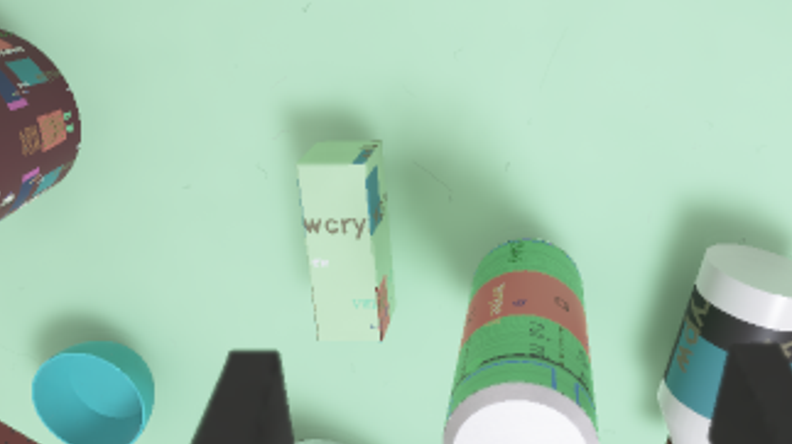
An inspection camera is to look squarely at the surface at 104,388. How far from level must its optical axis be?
90 deg.

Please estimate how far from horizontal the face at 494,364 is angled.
90 deg.

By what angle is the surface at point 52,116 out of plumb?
3 deg.

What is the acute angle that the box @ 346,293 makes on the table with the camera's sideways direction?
86 deg.

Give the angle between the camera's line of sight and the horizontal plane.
67 deg.

